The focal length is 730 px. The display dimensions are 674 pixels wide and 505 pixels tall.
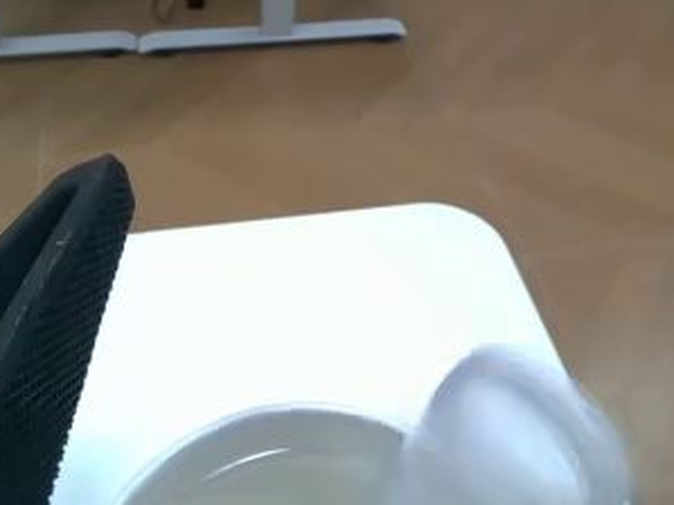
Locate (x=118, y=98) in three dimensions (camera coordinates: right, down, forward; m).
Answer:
(-0.435, -0.308, 1.455)

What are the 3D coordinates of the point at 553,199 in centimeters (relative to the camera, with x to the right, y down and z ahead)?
(40.3, -9.9, 134.8)

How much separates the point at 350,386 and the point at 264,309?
0.142 ft

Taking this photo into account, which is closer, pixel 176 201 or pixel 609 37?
pixel 176 201

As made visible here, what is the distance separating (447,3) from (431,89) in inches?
14.13

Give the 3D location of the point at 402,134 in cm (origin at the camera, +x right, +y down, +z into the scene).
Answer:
(13.0, -23.5, 143.9)

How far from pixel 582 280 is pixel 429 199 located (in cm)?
30.0

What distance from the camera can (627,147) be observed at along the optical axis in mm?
1459

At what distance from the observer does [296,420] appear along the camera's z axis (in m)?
0.143

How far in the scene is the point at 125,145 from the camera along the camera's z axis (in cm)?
136.6

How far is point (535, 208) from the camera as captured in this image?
4.352 feet

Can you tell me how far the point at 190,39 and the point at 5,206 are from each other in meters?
0.555

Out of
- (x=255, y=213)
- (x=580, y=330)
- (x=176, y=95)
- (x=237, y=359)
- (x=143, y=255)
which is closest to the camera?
(x=237, y=359)

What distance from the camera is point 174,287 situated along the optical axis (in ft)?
0.900

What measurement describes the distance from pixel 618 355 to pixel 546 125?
1.828 ft

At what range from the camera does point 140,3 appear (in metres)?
1.697

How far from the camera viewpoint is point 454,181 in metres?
1.356

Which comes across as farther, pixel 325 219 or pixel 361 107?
pixel 361 107

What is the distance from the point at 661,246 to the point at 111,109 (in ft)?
3.494

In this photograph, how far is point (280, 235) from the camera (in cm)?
29.5

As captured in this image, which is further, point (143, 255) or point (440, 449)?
point (143, 255)

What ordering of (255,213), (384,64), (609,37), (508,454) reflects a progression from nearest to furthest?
(508,454) < (255,213) < (384,64) < (609,37)

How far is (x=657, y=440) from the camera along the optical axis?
103.2 centimetres
